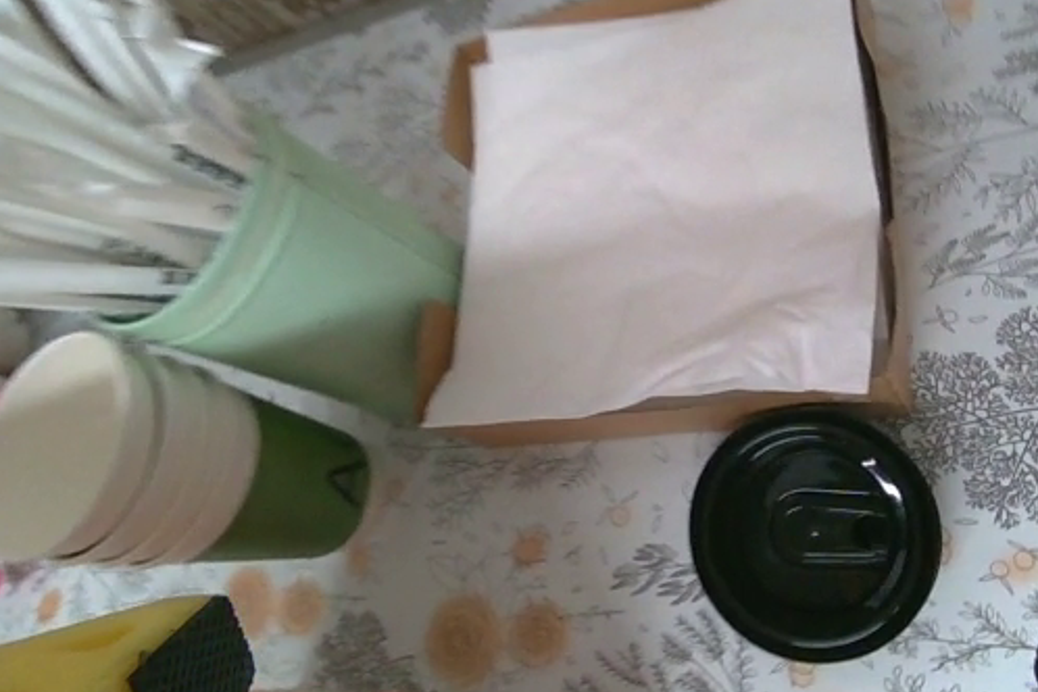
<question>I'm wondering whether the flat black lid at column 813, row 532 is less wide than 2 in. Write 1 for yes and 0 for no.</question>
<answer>0</answer>
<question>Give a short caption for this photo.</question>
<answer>Café supplies on a floral-patterned surface</answer>
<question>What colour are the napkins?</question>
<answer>The napkins are white with a slight pinkish tint.</answer>
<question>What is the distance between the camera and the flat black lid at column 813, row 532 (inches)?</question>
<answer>Approximately 12.1 in</answer>
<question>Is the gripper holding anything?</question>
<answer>No, the gripper doesn't appear to be holding anything.</answer>
